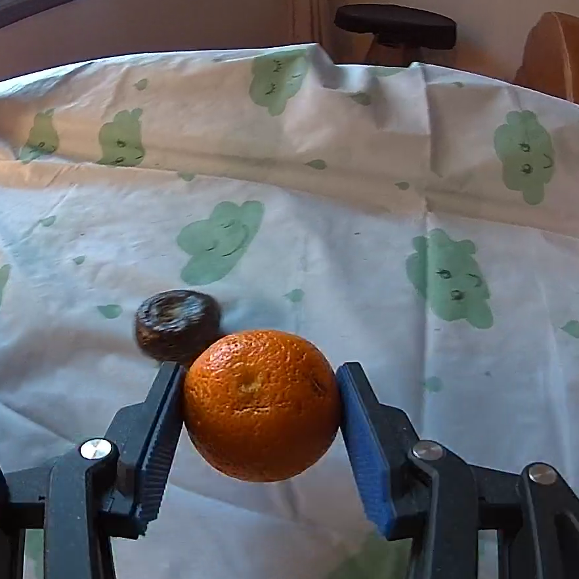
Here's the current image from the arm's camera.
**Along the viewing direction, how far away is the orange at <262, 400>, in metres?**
0.097 metres

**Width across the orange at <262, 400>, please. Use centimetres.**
4.2 centimetres

